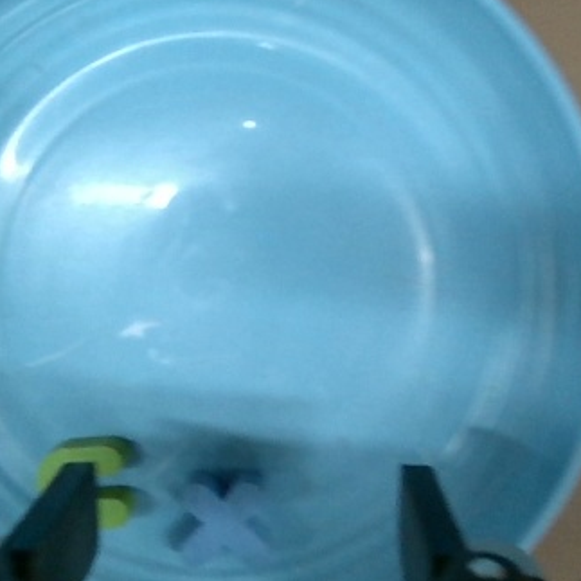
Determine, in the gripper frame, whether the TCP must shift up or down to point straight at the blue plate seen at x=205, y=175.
up
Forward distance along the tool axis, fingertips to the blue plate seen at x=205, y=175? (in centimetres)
2.9 centimetres
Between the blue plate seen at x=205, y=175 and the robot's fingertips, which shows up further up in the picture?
the blue plate seen at x=205, y=175
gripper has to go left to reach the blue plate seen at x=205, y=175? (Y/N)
Y
